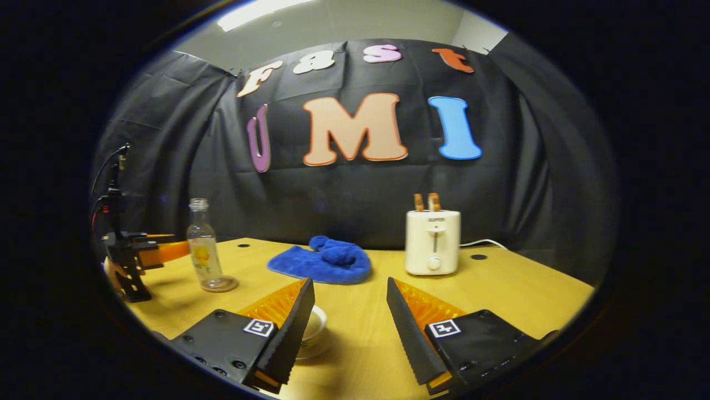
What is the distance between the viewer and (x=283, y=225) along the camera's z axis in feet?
2.499

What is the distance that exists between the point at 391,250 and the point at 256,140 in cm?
82.8

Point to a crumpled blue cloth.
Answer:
[321,264]

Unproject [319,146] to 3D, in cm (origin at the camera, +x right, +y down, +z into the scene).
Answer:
(-15.1, -27.0, 68.8)

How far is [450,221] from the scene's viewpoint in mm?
378

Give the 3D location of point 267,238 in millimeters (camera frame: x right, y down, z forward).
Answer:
(-430, 186, 781)

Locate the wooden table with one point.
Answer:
(499,294)

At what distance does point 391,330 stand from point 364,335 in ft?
0.135

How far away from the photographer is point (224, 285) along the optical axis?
0.908ft

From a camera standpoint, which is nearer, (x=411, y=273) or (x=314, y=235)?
(x=411, y=273)

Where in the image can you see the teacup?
(315,325)

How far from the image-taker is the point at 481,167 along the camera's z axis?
0.543 m

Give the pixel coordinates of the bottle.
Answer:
(202, 253)

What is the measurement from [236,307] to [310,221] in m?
0.540

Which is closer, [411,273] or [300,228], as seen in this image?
[411,273]

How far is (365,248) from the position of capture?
0.721 metres

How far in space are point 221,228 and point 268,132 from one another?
65.9cm

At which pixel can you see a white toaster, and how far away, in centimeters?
(432, 241), 39.4 centimeters

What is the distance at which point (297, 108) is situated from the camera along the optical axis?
68.9cm

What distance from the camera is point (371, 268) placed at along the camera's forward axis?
50.4cm

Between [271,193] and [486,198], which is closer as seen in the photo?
[486,198]

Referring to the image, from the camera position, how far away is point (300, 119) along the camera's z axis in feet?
2.263
